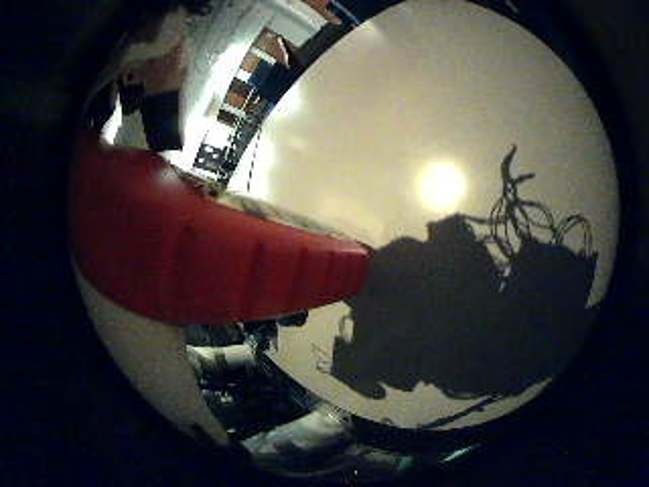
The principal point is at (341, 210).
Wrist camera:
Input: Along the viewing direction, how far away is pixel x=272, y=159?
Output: approximately 15.2 inches
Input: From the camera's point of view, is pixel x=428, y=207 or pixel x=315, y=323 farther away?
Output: pixel x=315, y=323
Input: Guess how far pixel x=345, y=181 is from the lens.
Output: approximately 7.3 inches
